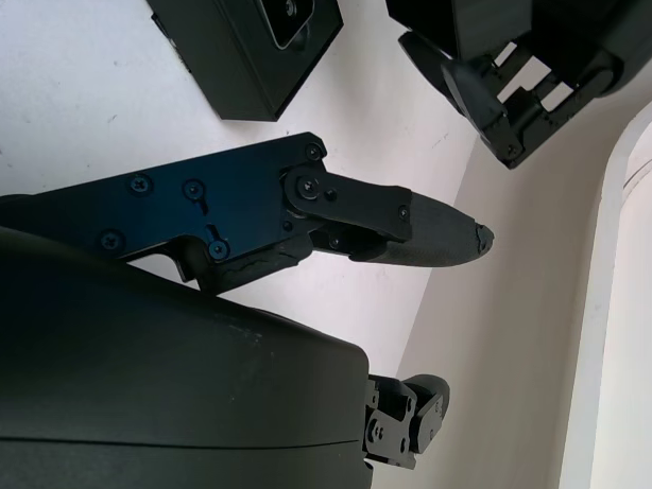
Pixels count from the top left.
### Give me the depth of the point at (419,332). Give it in inches.
31.5

### which is deeper the point at (100,95) or the point at (458,386)
point at (458,386)

### State how much farther from the camera the point at (552,382) is than the point at (35,73). Give it in inches.
22.4

### What distance is the point at (483,264) from the camera at? Give it in inches.
33.5

### How far off is the point at (258,76) from whoever took this picture? Give it in inches.
7.4

### Q: distance between the point at (552,382) and the point at (100,95)? Give it in inches.
31.3

